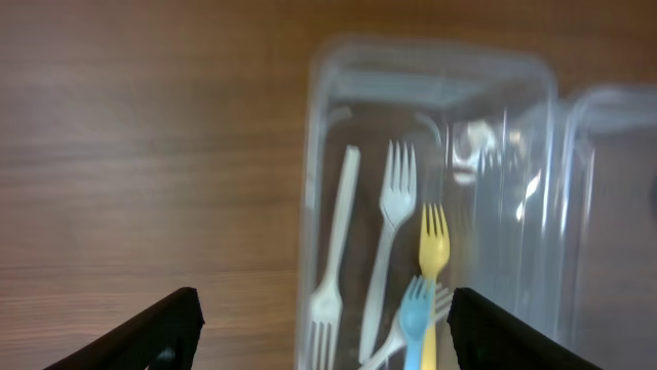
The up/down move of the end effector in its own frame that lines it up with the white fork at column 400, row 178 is 4.1 cm down.
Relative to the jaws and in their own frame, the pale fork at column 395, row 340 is 5.6 cm to the right, 16.6 cm down and 12.2 cm forward.
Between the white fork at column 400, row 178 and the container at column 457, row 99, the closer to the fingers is the white fork.
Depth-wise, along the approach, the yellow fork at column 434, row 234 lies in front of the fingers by 15.3 cm.
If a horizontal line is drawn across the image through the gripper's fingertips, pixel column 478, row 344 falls below it.
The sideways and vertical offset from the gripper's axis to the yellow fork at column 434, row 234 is 8.5 cm to the right and 8.1 cm down.
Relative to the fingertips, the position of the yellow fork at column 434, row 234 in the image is higher.
